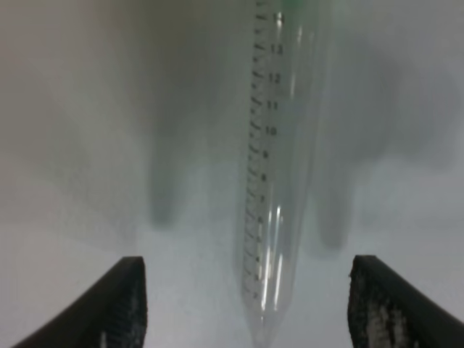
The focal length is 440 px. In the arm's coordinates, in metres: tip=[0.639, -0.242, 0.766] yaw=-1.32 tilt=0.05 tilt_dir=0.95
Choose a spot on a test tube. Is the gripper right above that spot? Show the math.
Test tube: pixel (279, 182)
Spot straight below the gripper: (241, 243)
Offset right in the image ≈ 0.012 m
Offset up in the image ≈ 0.022 m
Image right, in the arm's axes = (cos(yaw), sin(yaw)) = (cos(-1.32), sin(-1.32)) = (0.248, -0.969)
Image up, in the arm's axes = (-sin(yaw), cos(yaw)) = (0.969, 0.248)
Move = offset right × image right + offset up × image up = 0.012 × (0.248, -0.969) + 0.022 × (0.969, 0.248) = (0.024, -0.006) m
Target = tip + move = (0.639, -0.242) + (0.024, -0.006) = (0.663, -0.248) m
Distance to move = √(0.024² + (-0.006)²) = 0.025 m
Lined up (within 0.02 m)? 0.025 ≥ 0.02, so no
